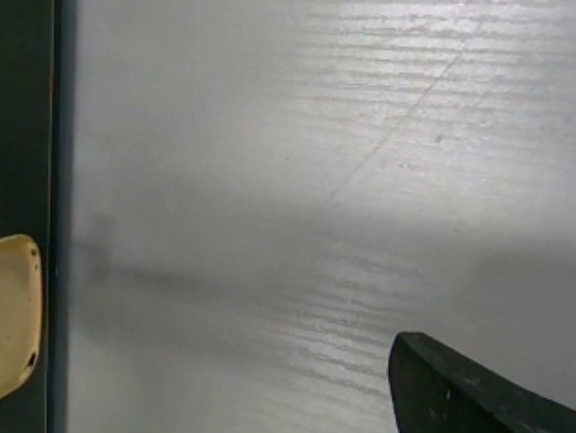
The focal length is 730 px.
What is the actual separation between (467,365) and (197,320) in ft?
0.28

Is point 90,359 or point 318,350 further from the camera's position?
point 90,359

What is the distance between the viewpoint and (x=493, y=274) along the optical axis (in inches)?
6.46

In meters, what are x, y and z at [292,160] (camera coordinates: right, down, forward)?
(0.001, -0.013, 0.175)

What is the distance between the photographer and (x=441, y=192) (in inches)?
6.49

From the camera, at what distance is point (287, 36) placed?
0.17m

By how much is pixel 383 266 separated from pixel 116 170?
0.07 meters

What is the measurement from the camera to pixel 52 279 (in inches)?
8.03

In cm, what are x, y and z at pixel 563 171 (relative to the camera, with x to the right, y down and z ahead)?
(5.6, -0.9, 15.6)

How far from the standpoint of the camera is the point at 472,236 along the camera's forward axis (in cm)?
16.4

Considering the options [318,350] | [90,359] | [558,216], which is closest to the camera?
[558,216]

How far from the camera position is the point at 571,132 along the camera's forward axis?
154 millimetres

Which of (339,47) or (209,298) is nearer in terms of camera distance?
(339,47)

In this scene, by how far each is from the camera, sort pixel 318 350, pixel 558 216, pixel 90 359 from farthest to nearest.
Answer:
pixel 90 359 → pixel 318 350 → pixel 558 216

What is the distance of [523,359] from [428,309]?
0.02m

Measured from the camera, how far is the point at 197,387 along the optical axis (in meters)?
0.20

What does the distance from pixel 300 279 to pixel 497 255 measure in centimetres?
4.6

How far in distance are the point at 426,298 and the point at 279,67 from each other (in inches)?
2.48

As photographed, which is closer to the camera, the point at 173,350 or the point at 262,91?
the point at 262,91

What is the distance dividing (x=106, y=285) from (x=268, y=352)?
50 mm

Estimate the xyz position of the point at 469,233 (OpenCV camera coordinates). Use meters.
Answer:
(0.039, 0.004, 0.164)

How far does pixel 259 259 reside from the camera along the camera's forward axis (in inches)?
7.17

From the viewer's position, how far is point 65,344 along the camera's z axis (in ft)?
0.68
